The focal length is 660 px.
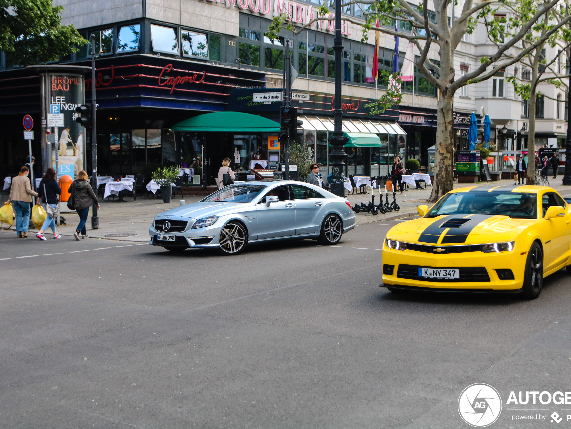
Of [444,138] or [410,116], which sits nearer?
[444,138]

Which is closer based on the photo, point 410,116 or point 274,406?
point 274,406

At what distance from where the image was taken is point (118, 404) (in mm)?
4637

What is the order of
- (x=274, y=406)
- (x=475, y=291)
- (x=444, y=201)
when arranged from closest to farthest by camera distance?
(x=274, y=406) < (x=475, y=291) < (x=444, y=201)

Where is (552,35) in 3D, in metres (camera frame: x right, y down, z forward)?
(14.63, -9.77, 35.72)

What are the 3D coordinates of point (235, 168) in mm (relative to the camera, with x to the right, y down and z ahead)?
(-2295, -2145, 30505)

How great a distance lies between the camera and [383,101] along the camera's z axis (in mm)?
26691

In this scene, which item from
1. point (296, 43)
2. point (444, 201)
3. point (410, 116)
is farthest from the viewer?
point (410, 116)

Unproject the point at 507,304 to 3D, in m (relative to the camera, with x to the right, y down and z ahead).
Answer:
(2.61, 1.05, 7.66)

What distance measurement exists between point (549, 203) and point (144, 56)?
19510 millimetres

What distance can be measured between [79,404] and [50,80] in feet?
59.8

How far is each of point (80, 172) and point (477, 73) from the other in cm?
1538

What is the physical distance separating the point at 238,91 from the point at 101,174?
7.54 metres

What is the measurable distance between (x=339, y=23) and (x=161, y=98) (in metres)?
9.82

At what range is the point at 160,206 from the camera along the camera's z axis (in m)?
23.7

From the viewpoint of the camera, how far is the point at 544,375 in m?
5.05

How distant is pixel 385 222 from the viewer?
19523 mm

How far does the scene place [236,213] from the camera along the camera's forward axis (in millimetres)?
12560

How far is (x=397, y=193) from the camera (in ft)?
101

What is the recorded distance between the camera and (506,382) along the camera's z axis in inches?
193

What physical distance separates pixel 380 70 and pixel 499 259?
32.7 meters

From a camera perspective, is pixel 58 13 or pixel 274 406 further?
pixel 58 13

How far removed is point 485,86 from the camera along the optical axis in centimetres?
5024
